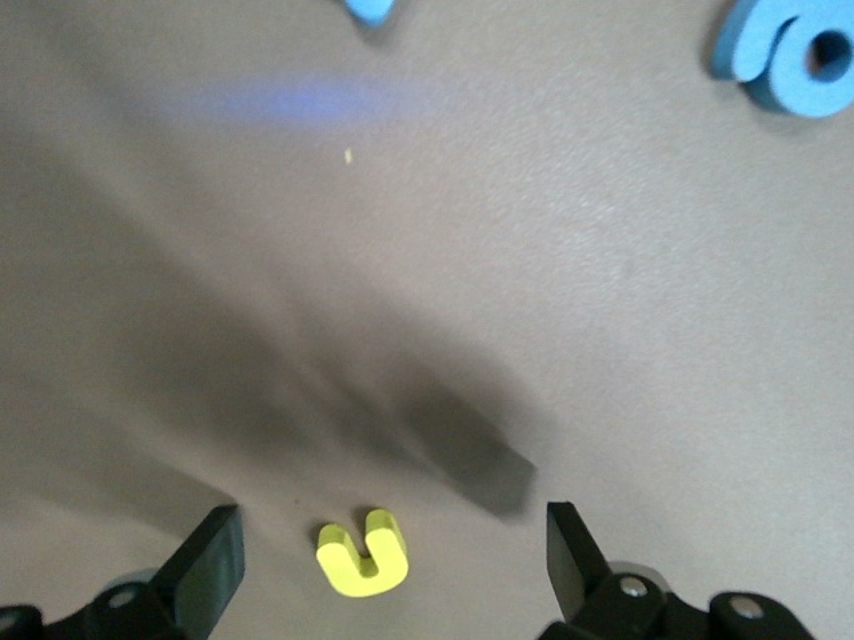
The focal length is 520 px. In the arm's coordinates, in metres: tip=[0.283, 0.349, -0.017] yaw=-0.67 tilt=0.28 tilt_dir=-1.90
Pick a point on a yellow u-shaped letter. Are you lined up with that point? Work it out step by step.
Yellow u-shaped letter: pixel (366, 583)
Going straight down, the gripper lands at: (396, 509)
Gap right in the picture ≈ -0.010 m
Gap up in the picture ≈ -0.009 m
Picture right, in the arm's axes = (cos(yaw), sin(yaw)) = (cos(-0.67), sin(-0.67)) = (0.784, -0.621)
Picture up, in the arm's axes = (-sin(yaw), cos(yaw)) = (0.621, 0.784)
Move = gap right × picture right + gap up × picture up = -0.010 × (0.784, -0.621) + (-0.009) × (0.621, 0.784) = (-0.013, -0.001) m
Goal = tip + move = (0.283, 0.349) + (-0.013, -0.001) = (0.270, 0.348) m
Length of the move = √((-0.013)² + (-0.001)²) = 0.013 m
Lined up (within 0.02 m)? 0.013 < 0.02, so yes
